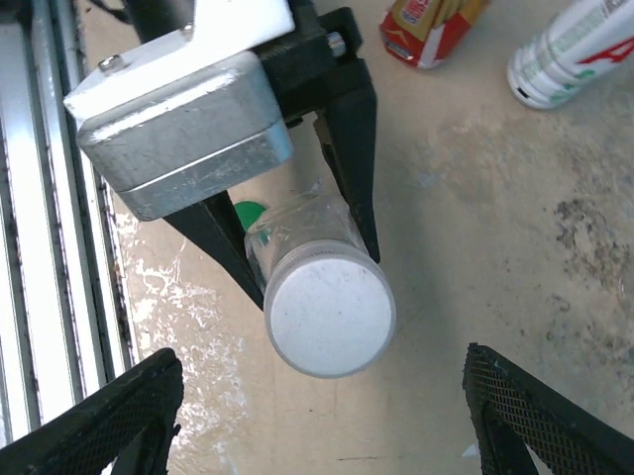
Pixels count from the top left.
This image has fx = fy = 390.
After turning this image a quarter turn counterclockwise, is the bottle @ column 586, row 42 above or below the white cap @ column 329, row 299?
above
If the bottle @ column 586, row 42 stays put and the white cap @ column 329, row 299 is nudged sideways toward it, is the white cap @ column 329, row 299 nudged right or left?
right
